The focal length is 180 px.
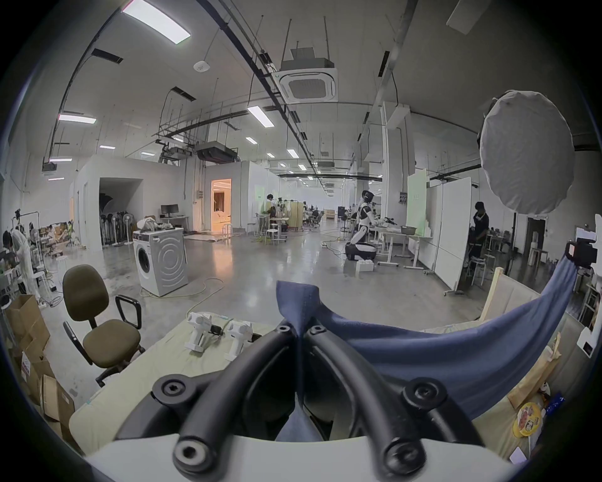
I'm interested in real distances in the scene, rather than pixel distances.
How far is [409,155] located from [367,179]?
1.937 meters

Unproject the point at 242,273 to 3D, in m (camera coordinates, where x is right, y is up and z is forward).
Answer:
(-1.044, -0.568, 3.052)

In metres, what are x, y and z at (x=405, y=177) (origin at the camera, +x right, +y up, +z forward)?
(3.499, 2.139, 5.055)

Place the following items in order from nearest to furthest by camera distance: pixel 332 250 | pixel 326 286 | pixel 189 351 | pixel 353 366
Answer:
pixel 353 366 → pixel 189 351 → pixel 326 286 → pixel 332 250

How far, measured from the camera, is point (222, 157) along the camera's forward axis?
606.3 centimetres

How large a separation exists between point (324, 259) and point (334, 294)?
5.454 ft

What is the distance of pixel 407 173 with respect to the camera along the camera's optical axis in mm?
5026

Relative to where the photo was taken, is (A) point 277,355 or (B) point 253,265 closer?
(A) point 277,355

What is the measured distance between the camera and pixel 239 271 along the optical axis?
3114mm

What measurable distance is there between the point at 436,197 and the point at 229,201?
6914mm

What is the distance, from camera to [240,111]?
3.762 m

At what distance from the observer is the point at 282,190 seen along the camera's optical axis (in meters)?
7.249

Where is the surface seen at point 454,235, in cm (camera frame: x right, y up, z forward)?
(252.7, 10.3, 222.6)

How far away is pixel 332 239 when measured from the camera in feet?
19.687

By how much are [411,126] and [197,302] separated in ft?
24.806

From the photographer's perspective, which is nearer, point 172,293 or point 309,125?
point 172,293

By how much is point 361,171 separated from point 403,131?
236.2cm

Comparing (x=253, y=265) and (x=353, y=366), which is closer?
(x=353, y=366)

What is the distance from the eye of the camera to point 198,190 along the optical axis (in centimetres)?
644.4

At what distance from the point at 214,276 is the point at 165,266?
3.472 feet

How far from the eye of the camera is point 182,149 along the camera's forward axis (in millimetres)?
5423

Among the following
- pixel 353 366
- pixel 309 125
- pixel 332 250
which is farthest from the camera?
pixel 309 125

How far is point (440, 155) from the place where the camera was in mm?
4758
